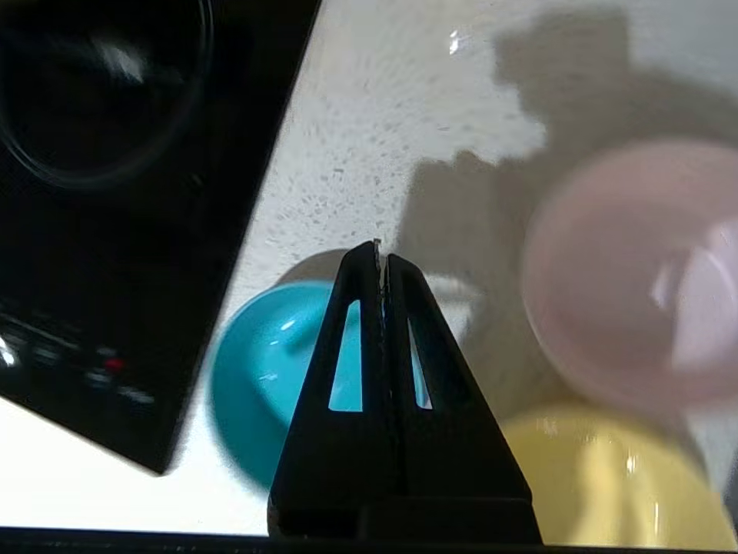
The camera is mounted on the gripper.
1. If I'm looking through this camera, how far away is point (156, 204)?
32.8 cm
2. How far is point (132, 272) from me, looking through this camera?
32.9 cm
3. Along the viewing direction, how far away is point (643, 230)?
27.7 cm
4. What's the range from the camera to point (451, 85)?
30.2 cm
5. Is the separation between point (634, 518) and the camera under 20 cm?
no
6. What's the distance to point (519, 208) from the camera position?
29.0 cm
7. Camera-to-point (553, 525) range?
27.5 cm
